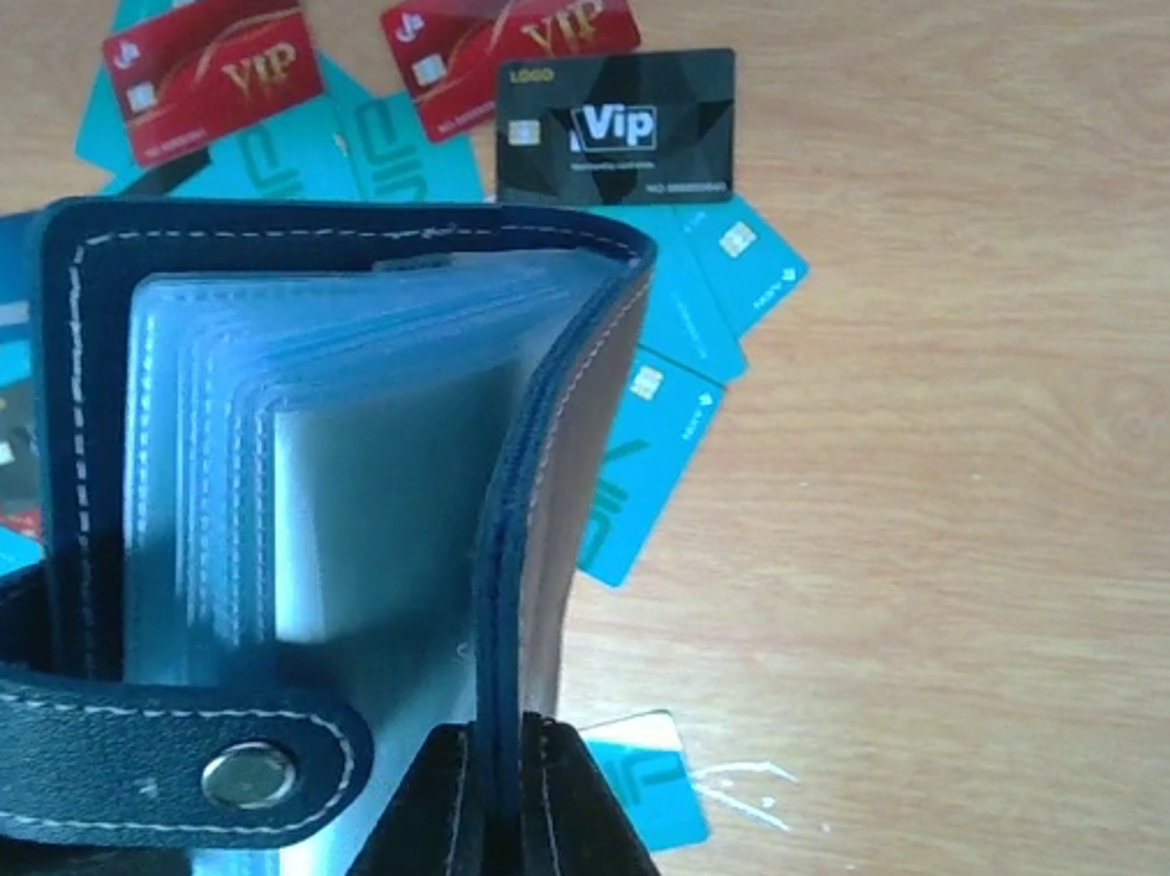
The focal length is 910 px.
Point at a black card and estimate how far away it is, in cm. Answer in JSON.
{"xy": [618, 130], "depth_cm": 32.5}
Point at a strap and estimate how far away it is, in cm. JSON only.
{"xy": [68, 761], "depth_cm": 9.0}
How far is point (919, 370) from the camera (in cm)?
31.3
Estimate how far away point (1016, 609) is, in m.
0.315
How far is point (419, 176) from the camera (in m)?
0.343
